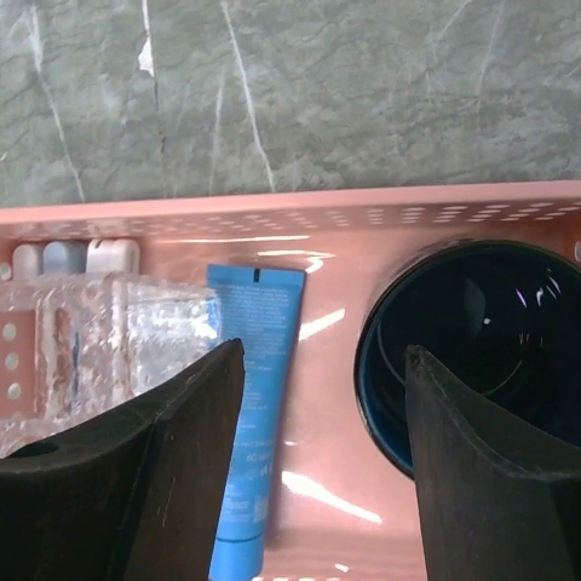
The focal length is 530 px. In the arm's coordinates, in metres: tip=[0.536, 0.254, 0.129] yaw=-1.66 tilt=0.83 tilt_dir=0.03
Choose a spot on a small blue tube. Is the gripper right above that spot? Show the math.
Small blue tube: at (258, 291)
Going straight down, the gripper lands at: (358, 315)
Error right in the picture ≈ -0.047 m
Error up in the picture ≈ 0.013 m
Picture right, in the arm's axes = (cos(yaw), sin(yaw)) = (cos(-1.66), sin(-1.66)) = (-0.089, -0.996)
Picture up, in the arm's axes = (-sin(yaw), cos(yaw)) = (0.996, -0.089)
Move = error right × picture right + error up × picture up = -0.047 × (-0.089, -0.996) + 0.013 × (0.996, -0.089) = (0.017, 0.046) m
Goal = tip + move = (0.536, 0.254) + (0.017, 0.046) = (0.553, 0.300) m
Length of the move = √(0.017² + 0.046²) = 0.049 m
Lined up (within 0.02 m)? 0.049 ≥ 0.02, so no
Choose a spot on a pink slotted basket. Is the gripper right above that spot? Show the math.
Pink slotted basket: at (344, 531)
Going straight down, the gripper lands at: (358, 315)
Error right in the picture ≈ -0.007 m
Error up in the picture ≈ -0.111 m
Picture right, in the arm's axes = (cos(yaw), sin(yaw)) = (cos(-1.66), sin(-1.66)) = (-0.089, -0.996)
Picture up, in the arm's axes = (-sin(yaw), cos(yaw)) = (0.996, -0.089)
Move = error right × picture right + error up × picture up = -0.007 × (-0.089, -0.996) + (-0.111) × (0.996, -0.089) = (-0.110, 0.017) m
Goal = tip + move = (0.536, 0.254) + (-0.110, 0.017) = (0.426, 0.271) m
Length of the move = √((-0.110)² + 0.017²) = 0.111 m
Lined up (within 0.02 m)? 0.111 ≥ 0.02, so no
